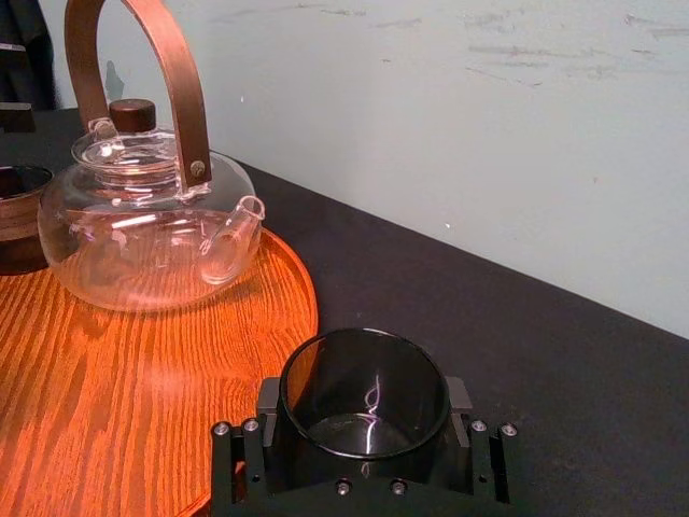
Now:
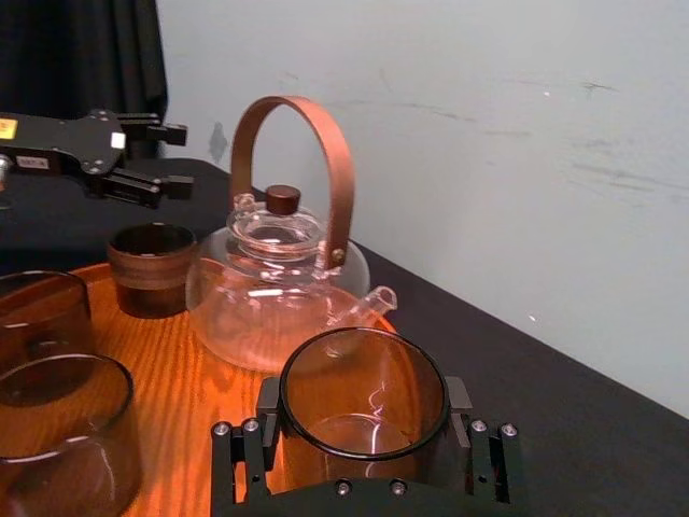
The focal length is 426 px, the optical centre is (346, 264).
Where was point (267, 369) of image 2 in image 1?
[148, 309]
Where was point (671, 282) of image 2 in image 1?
[573, 164]
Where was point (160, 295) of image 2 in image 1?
[23, 245]
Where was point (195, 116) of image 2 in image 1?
hidden
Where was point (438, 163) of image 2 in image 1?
[335, 70]
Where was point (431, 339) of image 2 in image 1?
[339, 259]
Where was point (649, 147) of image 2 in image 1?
[540, 14]
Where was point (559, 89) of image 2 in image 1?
out of view
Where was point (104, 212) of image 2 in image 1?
out of view
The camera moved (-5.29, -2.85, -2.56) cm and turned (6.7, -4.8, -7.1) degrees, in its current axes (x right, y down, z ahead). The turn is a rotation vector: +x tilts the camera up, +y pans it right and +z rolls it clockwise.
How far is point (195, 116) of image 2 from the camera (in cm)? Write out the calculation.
Match in image 1: hidden, so can't triangulate
Estimated depth ≈ 84.7 cm
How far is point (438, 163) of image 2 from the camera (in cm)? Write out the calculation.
Match in image 1: (335, 70)
Lens distortion: small
Without the rotation = (335, 70) rotated by (-6.7, 4.8, 7.1) degrees = (390, 129)
Shift in x = 390 - 438 = -48 px
Pixels from centre = 390 - 346 = 44 px
Depth = (focal length · move right - pixels from centre · move ahead) / shift = (426 · (-5.29) - 44 · (-2.56)) / (-48) = (-2253.54 - (-112.64)) / (-48) = -2140.9 / (-48) = 44.6 cm
